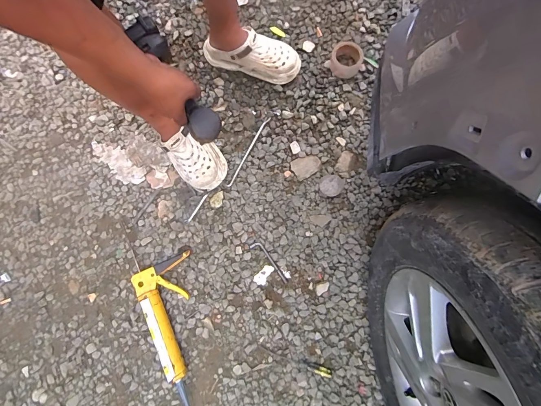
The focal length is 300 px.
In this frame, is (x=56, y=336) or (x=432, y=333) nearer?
(x=432, y=333)

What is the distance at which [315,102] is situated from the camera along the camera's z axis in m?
0.939

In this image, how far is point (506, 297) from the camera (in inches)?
12.05

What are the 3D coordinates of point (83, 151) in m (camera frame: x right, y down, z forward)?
(-0.576, -0.160, 0.941)

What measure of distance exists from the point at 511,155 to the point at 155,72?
1.499 feet

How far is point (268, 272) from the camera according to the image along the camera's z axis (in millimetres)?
856

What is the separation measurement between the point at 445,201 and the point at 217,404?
742mm

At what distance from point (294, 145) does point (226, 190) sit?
0.802 feet

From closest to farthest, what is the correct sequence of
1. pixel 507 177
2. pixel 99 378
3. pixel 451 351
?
pixel 507 177
pixel 451 351
pixel 99 378

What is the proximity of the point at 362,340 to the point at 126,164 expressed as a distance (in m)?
0.837

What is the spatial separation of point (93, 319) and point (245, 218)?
1.641 feet

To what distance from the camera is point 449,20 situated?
1.159 feet

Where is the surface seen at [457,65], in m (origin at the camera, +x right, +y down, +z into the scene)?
(0.203, -0.149, 0.332)

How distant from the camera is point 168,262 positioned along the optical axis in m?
0.862

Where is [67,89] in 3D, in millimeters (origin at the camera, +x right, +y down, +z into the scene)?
(-651, -362, 976)

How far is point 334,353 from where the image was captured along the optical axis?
2.645 ft

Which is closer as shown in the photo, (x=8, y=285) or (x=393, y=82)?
(x=393, y=82)

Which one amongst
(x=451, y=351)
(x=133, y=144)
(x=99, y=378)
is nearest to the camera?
(x=451, y=351)

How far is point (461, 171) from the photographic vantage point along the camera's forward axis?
875 mm

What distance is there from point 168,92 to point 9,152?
2.597 ft

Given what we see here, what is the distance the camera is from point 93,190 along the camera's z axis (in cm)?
91.7

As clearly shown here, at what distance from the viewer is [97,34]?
394 millimetres

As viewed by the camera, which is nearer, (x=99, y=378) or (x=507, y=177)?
(x=507, y=177)
